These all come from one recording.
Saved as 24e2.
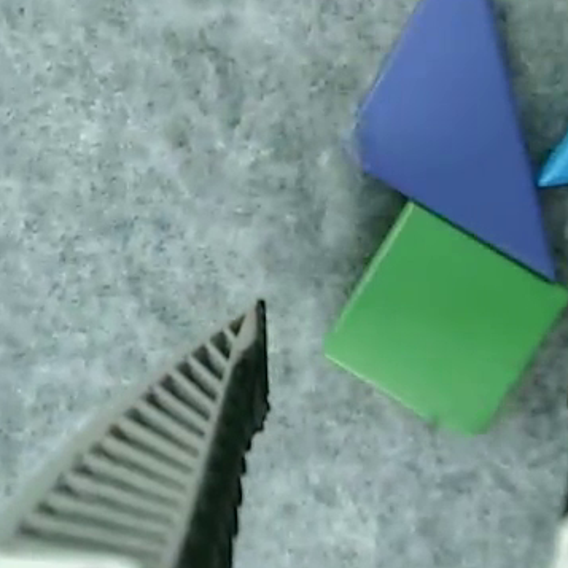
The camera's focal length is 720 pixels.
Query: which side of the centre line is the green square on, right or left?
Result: Right.
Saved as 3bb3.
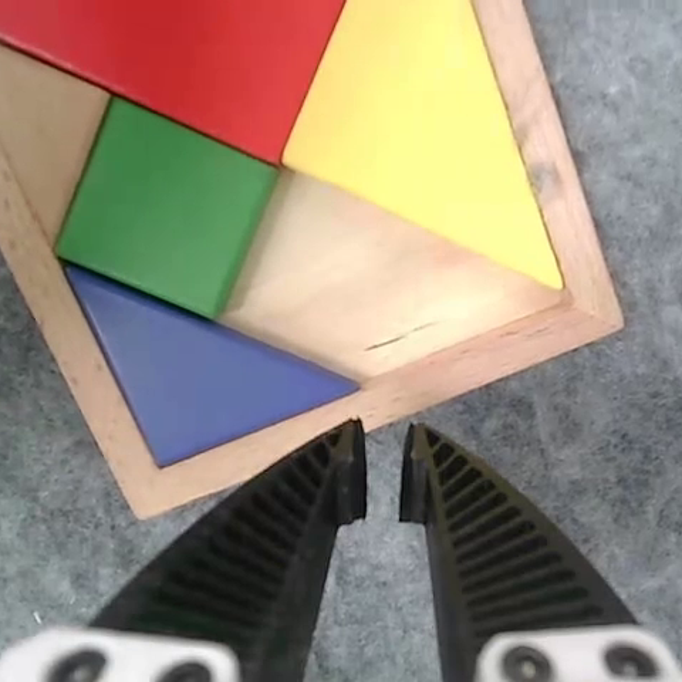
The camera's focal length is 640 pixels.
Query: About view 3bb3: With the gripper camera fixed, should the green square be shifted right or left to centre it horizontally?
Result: Right.
